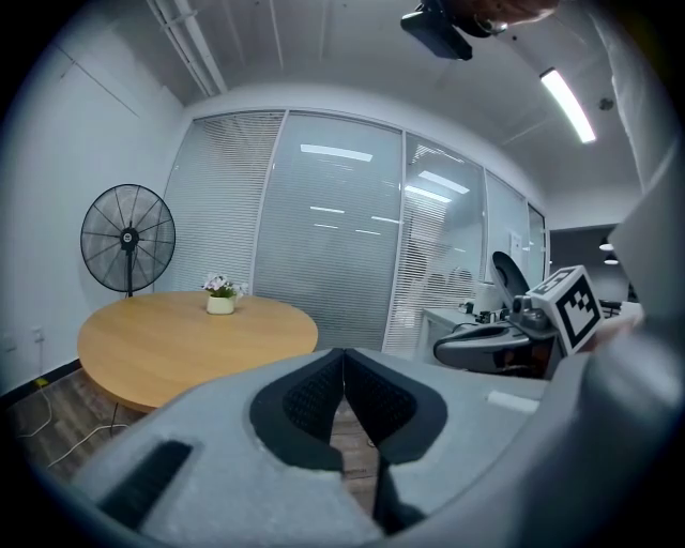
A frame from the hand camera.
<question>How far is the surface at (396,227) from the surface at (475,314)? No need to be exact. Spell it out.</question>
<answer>Ninety-six centimetres</answer>
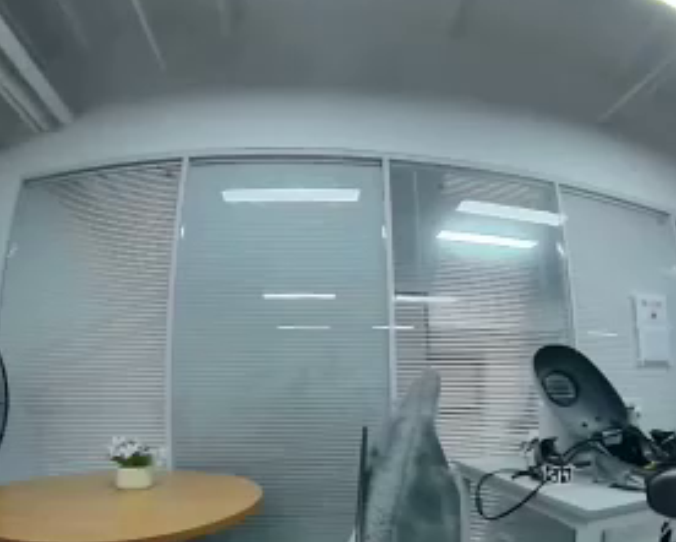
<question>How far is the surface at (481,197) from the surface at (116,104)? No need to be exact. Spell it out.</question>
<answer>Two hundred twenty-nine centimetres</answer>
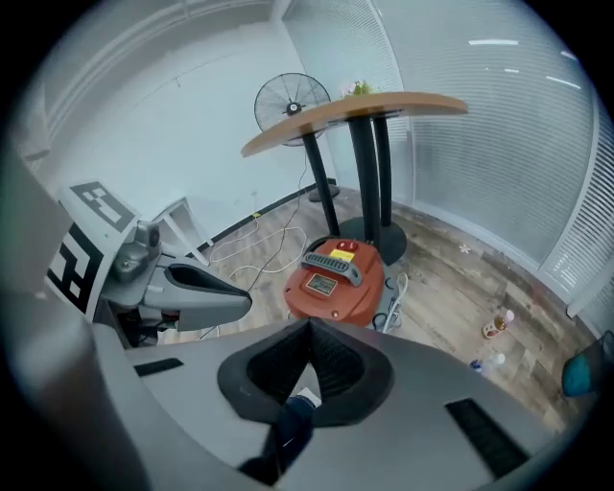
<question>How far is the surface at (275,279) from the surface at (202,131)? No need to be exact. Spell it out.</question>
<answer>One hundred eighty-three centimetres</answer>
